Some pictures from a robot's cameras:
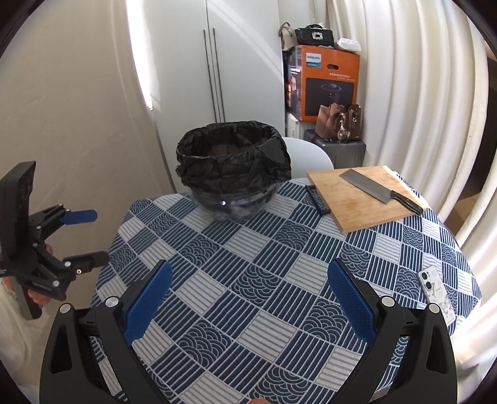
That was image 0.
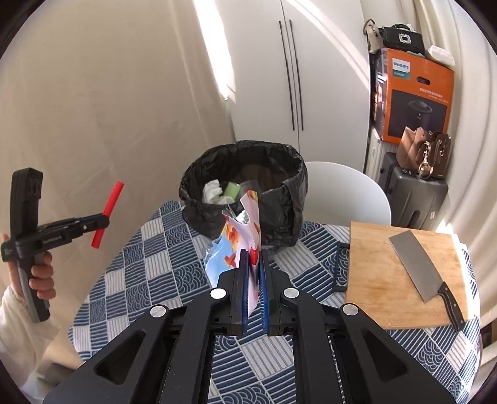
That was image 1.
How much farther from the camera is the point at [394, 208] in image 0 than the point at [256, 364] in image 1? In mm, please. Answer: 197 mm
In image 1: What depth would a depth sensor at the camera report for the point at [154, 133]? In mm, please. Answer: 773 mm
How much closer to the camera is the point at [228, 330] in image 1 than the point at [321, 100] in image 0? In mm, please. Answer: 1010 mm
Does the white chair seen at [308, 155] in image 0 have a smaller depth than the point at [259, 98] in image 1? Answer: Yes
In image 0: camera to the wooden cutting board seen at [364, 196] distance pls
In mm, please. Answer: 481 mm
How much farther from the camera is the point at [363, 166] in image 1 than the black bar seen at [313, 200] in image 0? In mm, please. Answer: 747 mm
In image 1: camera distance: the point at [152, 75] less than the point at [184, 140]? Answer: Yes
